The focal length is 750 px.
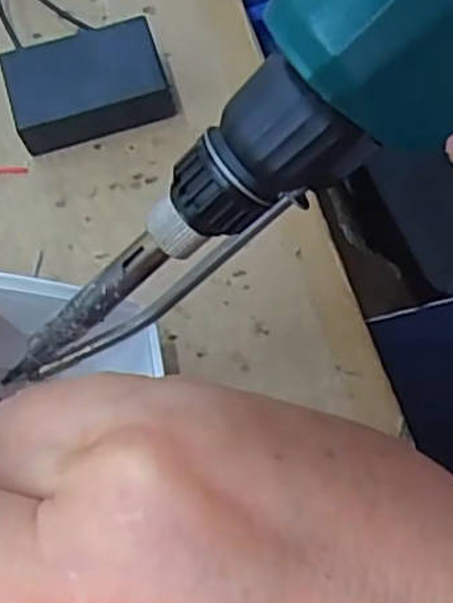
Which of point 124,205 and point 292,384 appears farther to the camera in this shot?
point 124,205

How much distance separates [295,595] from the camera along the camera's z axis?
10.1 cm

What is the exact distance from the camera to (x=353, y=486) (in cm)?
11.2

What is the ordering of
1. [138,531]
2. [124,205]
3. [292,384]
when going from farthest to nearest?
[124,205] > [292,384] > [138,531]

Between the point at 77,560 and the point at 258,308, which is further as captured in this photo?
the point at 258,308

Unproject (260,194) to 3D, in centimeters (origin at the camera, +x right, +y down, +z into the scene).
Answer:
(0.7, -2.0, 14.3)

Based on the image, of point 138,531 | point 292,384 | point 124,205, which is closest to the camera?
point 138,531

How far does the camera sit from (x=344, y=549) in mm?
106

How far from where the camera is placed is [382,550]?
0.109m

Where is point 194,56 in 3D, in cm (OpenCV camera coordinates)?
(-1.1, -8.4, 25.5)

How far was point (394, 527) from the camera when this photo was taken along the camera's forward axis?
0.111 metres

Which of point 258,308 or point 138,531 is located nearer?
point 138,531

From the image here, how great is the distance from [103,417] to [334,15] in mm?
73

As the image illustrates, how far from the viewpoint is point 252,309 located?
8.36 inches

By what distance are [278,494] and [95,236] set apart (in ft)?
0.461

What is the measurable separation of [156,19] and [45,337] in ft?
0.464

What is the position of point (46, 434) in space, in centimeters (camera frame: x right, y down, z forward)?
(-2.7, 2.0, 11.5)

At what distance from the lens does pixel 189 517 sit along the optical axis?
0.325ft

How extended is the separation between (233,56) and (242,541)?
192mm

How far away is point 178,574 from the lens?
3.82 inches

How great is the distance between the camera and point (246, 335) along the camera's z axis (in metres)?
0.211

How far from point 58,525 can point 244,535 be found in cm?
2.5

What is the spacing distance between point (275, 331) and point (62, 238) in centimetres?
7.1
